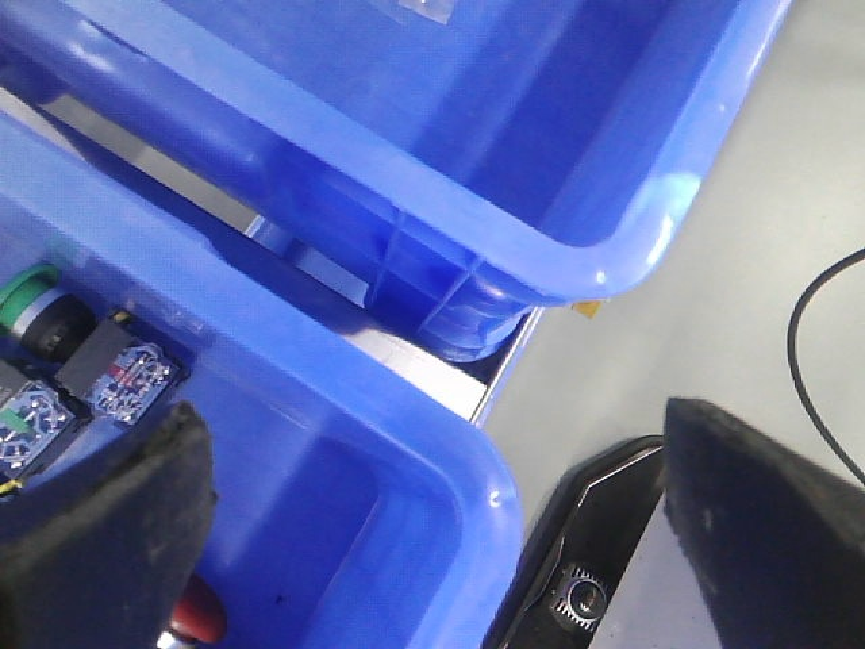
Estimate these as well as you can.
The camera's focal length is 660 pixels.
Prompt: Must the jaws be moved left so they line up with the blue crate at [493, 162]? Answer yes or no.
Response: No

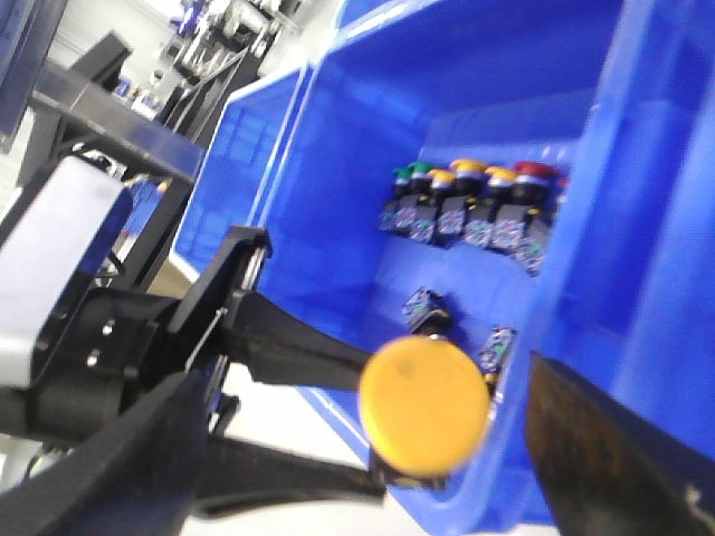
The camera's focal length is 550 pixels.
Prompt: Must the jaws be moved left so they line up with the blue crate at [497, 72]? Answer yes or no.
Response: No

